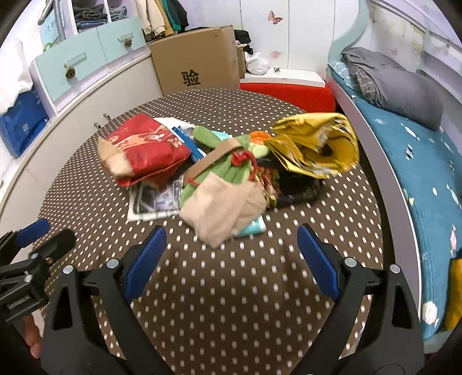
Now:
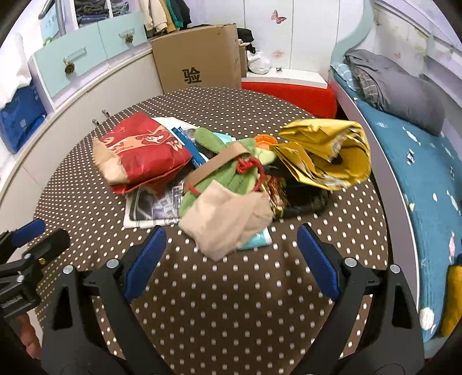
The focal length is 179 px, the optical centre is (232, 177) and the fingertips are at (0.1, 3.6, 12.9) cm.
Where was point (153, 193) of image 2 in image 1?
[155, 187]
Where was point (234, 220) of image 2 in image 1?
[230, 207]
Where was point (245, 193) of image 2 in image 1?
[240, 184]
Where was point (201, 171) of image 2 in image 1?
[200, 165]
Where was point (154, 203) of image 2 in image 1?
[156, 196]
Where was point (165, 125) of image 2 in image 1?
[166, 124]
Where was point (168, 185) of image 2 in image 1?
[169, 179]
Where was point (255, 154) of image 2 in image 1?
[249, 148]
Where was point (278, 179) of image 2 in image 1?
[271, 170]
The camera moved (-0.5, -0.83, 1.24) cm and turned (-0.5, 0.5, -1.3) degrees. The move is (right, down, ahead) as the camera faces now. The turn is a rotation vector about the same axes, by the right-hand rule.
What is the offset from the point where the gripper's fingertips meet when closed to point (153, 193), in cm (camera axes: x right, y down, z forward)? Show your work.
In image 1: (155, 187)
Lens distortion: small
Corrected for the turn = (155, 187) rotated by (0.5, -0.5, 1.3) degrees = (153, 184)
Parallax in y = 184 - 193 = -9 px, too small to triangulate
Estimated depth ~ 16.6 cm
Right of the camera ~ -7.9 cm
Down from the camera ~ 1.6 cm
Offset = (right, down, depth) - fingertips = (-7.9, 1.6, 16.6) - (0.1, 3.6, 12.9) = (-8.0, -2.0, 3.7) cm
Between the fingers? no
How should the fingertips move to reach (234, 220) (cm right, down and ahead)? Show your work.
In image 1: (230, 207)
Lens distortion: small
Corrected for the turn = (230, 207) rotated by (0.5, -0.5, 1.3) degrees = (228, 205)
Parallax in y = 205 - 220 = -15 px
Pixels from centre = 205 - 177 = 28 px
Depth = (focal length * move down - pixels from centre * move ahead) / parallax = (179 * (-0.83) - 28 * 1.24) / (-15) = (-148.57 - 34.72) / (-15) = -183.29 / (-15) = 12.2 cm
Right of the camera = (x - centre x) * depth / focal length = (234 - 232) * 12.2 / 179 = 0.1 cm
Down from the camera = (y - centre y) * depth / focal length = (220 - 177) * 12.2 / 179 = 2.9 cm
Offset = (right, down, depth) - fingertips = (0.1, 2.9, 12.2) - (0.1, 3.6, 12.9) = (0.0, -0.7, -0.7) cm
Between the fingers? yes
